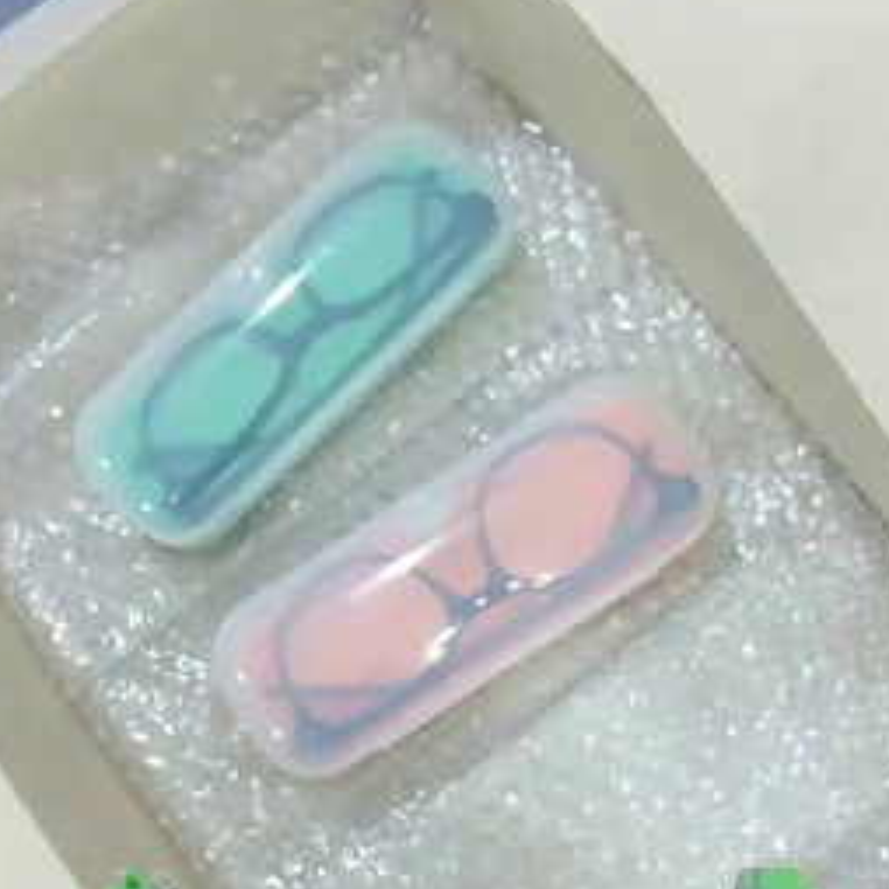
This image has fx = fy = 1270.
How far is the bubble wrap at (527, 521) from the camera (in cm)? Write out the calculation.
Real size: about 24.7 cm
Endpoints: (157, 810), (737, 358)
Size in pixels = sqrt((737 - 157)^2 + (810 - 358)^2) = 735 px
Depth = focal length * real size / size in pixels = 1270 * 24.7 / 735 = 42.7 cm
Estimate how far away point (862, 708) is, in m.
0.39
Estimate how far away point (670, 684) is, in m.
0.40
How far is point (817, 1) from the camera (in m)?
0.34
